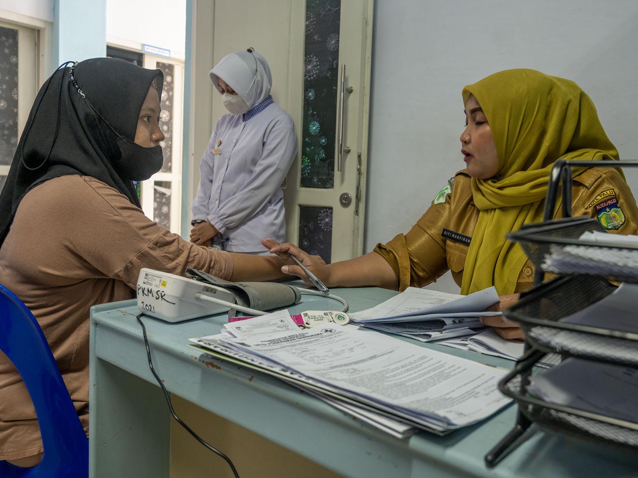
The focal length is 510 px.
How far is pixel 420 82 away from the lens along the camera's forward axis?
6.97 ft

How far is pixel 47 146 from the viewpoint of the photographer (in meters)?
1.09

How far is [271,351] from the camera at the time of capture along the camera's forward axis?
0.62m

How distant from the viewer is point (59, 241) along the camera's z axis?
0.97m

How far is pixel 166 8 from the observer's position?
4837 millimetres

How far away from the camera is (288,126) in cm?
236

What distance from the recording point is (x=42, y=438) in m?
0.91

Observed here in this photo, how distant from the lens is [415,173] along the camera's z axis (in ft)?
7.13

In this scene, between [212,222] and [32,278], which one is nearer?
[32,278]

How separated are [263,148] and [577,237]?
6.53ft

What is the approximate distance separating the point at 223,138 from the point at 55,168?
149 centimetres

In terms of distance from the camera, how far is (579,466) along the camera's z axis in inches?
16.9

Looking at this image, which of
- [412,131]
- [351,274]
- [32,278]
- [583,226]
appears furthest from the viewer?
[412,131]

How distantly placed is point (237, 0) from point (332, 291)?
6.59 feet

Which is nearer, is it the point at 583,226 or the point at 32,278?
the point at 583,226

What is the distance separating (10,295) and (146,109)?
59 cm

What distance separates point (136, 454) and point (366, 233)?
5.10 feet

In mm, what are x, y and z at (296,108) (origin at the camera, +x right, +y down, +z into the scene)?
(-112, -640, 2479)

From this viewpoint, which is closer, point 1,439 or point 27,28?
point 1,439

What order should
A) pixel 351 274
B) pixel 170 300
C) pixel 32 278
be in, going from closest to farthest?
pixel 170 300 < pixel 32 278 < pixel 351 274

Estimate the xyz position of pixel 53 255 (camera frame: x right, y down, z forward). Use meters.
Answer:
(-0.51, 0.03, 0.97)

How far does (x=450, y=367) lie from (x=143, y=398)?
2.10 ft

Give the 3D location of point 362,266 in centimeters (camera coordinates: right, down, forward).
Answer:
(11, 7, 132)
